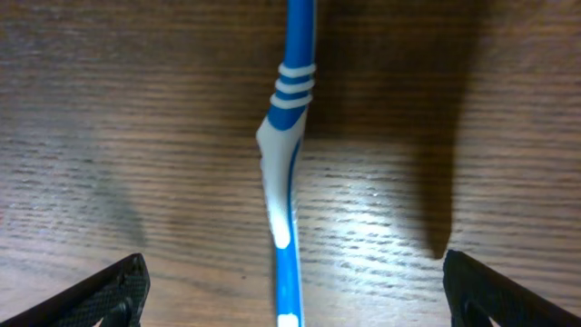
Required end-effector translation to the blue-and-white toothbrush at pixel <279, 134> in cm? Left: 0.2 centimetres / up: 4.7 centimetres / back: 0.4 centimetres.
